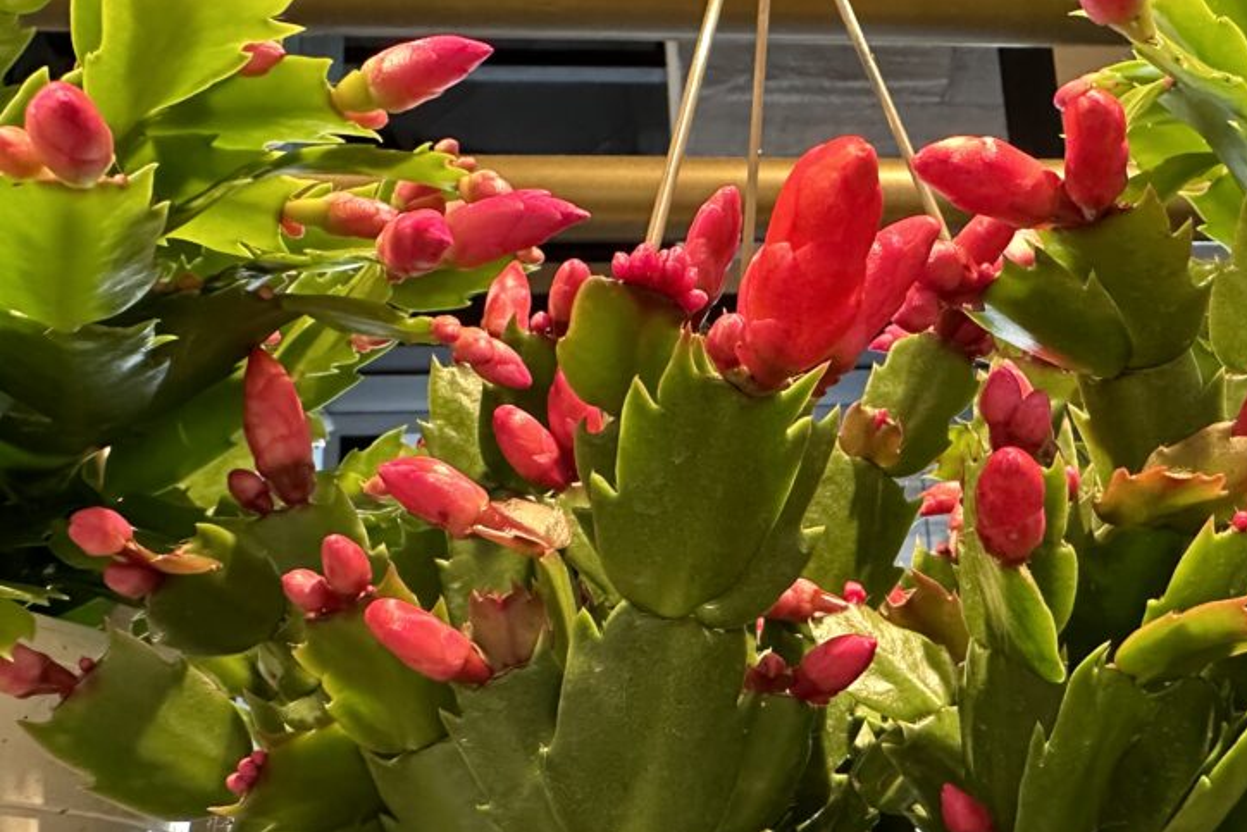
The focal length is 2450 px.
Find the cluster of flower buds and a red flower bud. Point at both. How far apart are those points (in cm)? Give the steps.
Cluster of flower buds: at (820, 273), depth ≈ 35.7 cm
Red flower bud: at (278, 429), depth ≈ 42.7 cm
Difference across the image ≈ 9.9 cm
Depth difference = 42.7 - 35.7 = 7.0 cm
Distance = √(difference across the image² + depth difference²) = √(9.9² + 7.0²) = 12.1 cm
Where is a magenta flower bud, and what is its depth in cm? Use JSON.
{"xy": [994, 180], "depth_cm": 40.1}
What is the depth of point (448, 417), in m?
0.461
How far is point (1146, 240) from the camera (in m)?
0.412
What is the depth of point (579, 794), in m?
0.378
